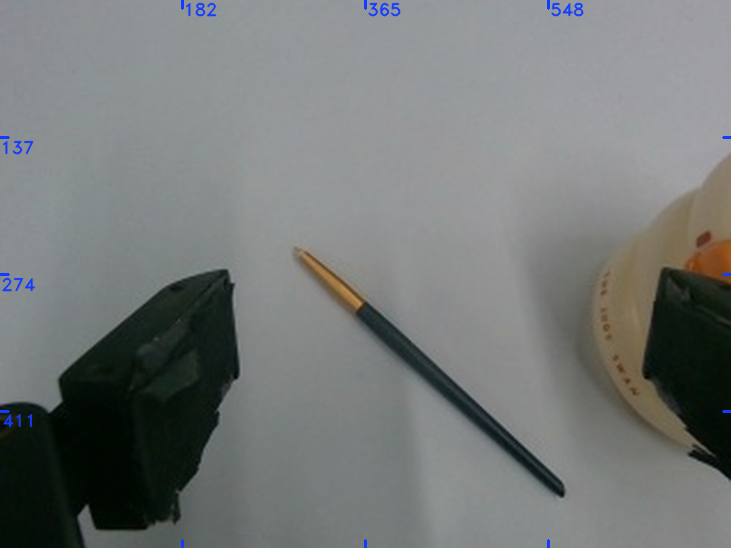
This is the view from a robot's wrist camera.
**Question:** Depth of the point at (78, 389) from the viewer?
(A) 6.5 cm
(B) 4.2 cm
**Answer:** (A)

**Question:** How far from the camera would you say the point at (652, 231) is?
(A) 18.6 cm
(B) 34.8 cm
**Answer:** (A)

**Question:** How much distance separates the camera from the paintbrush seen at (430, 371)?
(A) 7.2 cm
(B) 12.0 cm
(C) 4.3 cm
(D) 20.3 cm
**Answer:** (D)

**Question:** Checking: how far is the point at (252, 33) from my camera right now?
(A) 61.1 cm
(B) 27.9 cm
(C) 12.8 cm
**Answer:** (B)

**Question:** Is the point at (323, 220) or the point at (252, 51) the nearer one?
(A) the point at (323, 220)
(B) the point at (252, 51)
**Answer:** (A)

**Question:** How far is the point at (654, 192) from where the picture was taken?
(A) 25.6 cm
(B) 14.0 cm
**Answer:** (A)

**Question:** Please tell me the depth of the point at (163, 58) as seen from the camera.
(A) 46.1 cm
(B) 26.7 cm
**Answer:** (B)

